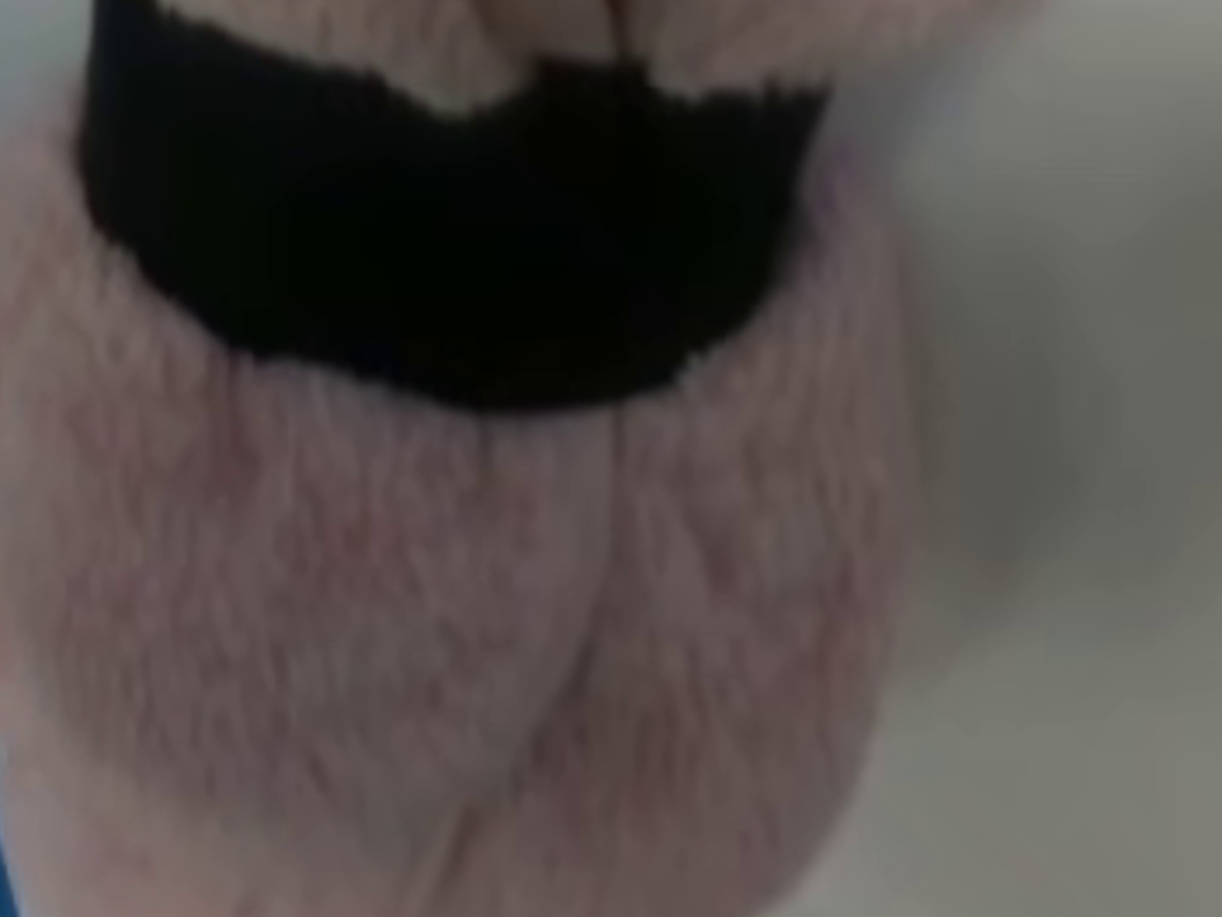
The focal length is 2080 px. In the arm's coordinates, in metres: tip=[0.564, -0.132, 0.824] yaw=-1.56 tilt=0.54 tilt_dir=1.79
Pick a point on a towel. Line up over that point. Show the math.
Towel: at (439, 599)
Where the gripper would land: (1075, 166)
Gap right in the image ≈ -0.024 m
Gap up in the image ≈ -0.010 m
Image right, in the arm's axes = (cos(yaw), sin(yaw)) = (cos(-1.56), sin(-1.56)) = (0.011, -1.000)
Image up, in the arm's axes = (-sin(yaw), cos(yaw)) = (1.000, 0.011)
Move = gap right × image right + gap up × image up = -0.024 × (0.011, -1.000) + (-0.010) × (1.000, 0.011) = (-0.010, 0.024) m
Goal = tip + move = (0.564, -0.132) + (-0.010, 0.024) = (0.554, -0.108) m
Length of the move = √((-0.010)² + 0.024²) = 0.026 m
Lined up already (within 0.02 m)? 0.026 ≥ 0.02, so no
